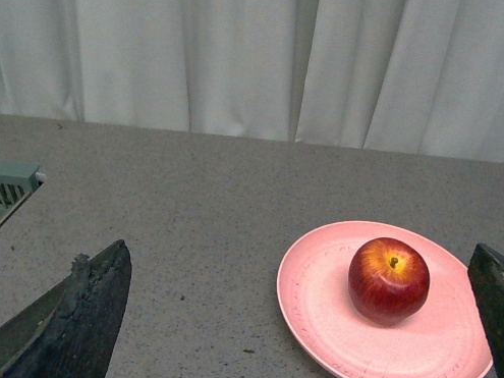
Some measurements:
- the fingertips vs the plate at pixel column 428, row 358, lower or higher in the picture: higher
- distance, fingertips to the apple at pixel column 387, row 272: 31cm
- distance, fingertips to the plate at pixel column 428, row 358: 36cm
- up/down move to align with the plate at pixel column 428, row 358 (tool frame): 28cm down
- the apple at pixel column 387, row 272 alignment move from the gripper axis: 11cm right, 20cm down
